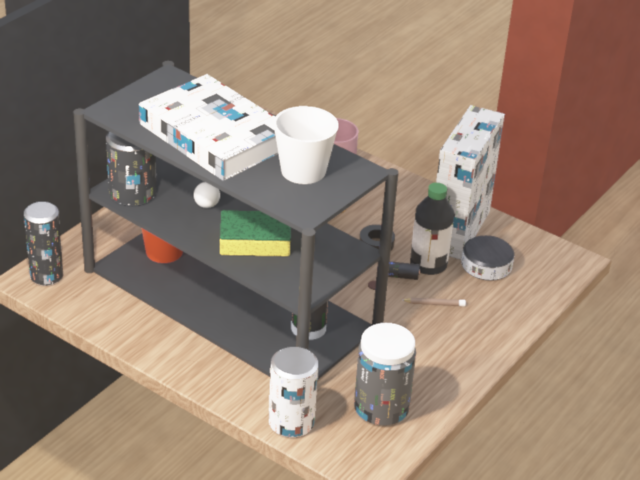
which is nearer, the spot at (x=499, y=204) or the can at (x=293, y=391)
1. the spot at (x=499, y=204)
2. the can at (x=293, y=391)
=> 2.
Could you estimate how far the box at (x=470, y=172) is from the camera?
1. 1.17 m
2. 2.28 m
=> 2.
Say how far the can at (x=293, y=391) is from the box at (x=470, y=172).
1. 0.52 m
2. 0.33 m
3. 0.81 m
4. 0.21 m
=> 1.
how far away is the sponge at (x=253, y=234) from the camera in this shot
1. 2.10 m
2. 0.73 m
3. 1.24 m
4. 3.56 m
=> 1.
How much is the distance from the spot at (x=499, y=204) to the sponge at (x=253, y=234)?
1. 2.43 m
2. 1.38 m
=> 2.
Find the distance between the spot at (x=404, y=369) and the camera.
1. 8.54 m
2. 4.14 m
3. 2.00 m
=> 3.
Determine the distance from the spot at (x=336, y=247) to the spot at (x=279, y=339).
1. 0.09 m
2. 0.05 m
3. 0.17 m
=> 3.
Depth reading at the spot at (x=137, y=177)?
1. 1.05 m
2. 2.16 m
3. 0.51 m
4. 4.46 m
=> 2.
